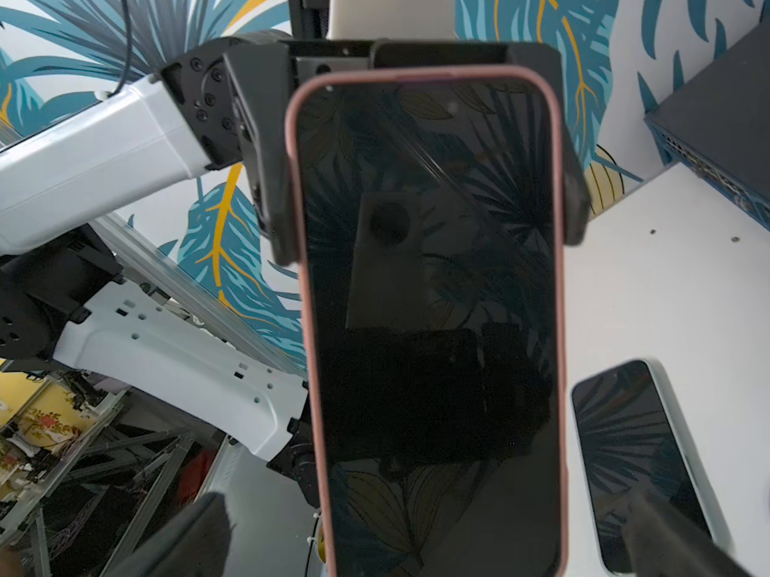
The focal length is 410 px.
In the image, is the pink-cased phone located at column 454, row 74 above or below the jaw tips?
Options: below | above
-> above
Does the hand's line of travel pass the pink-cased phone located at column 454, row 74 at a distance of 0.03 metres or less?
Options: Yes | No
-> No
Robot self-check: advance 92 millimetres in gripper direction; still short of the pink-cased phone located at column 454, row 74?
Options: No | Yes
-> No
